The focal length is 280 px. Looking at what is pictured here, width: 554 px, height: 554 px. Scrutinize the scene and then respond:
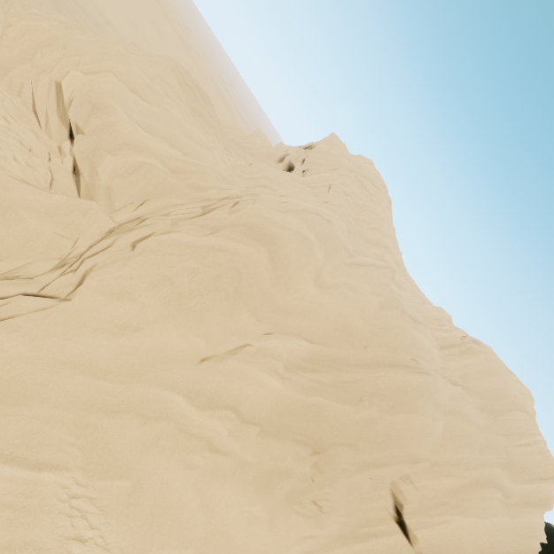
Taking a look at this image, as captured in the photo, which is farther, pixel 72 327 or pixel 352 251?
pixel 352 251

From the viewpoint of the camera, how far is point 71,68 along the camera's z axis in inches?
465

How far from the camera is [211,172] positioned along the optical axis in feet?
39.3

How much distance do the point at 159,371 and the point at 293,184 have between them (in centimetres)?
1340

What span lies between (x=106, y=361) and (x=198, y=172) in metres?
8.09

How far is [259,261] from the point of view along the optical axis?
816 cm

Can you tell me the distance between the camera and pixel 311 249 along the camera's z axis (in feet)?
29.8

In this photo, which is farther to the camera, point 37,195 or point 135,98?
point 135,98

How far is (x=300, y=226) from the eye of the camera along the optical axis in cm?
882

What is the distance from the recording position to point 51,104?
1258 cm

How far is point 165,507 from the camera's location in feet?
22.2

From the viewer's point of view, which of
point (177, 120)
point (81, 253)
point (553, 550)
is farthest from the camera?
point (553, 550)

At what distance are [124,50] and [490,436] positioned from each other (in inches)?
930

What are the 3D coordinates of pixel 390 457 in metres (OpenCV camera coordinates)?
(4.24, 6.74, 10.64)

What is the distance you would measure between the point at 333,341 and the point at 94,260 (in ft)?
27.0

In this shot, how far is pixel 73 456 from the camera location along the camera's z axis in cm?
604

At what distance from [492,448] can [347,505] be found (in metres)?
7.20

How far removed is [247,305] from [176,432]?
381 cm

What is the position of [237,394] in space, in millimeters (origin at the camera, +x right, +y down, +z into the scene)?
(-1107, 3256, 7915)

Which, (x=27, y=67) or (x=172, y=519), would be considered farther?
(x=27, y=67)

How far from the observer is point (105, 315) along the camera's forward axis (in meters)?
7.10

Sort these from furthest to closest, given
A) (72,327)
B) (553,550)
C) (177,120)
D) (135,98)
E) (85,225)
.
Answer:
(553,550) > (177,120) > (135,98) > (85,225) > (72,327)

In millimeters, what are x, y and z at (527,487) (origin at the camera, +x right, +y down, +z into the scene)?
(11130, 9348, 12673)
